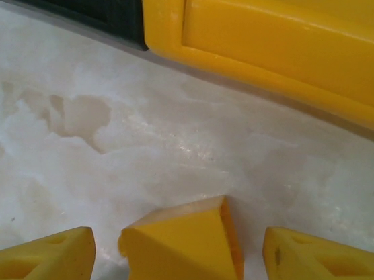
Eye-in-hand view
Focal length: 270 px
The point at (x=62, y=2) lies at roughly 10.8 centimeters from the camera.
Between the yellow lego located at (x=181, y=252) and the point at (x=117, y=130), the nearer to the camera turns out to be the yellow lego located at (x=181, y=252).
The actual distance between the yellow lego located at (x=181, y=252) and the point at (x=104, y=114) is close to 8.1 centimeters.
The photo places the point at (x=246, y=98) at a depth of 12.3 centimeters.
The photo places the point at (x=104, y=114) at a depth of 13.8 centimeters.
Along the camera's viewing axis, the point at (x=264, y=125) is 12.1 centimeters out.
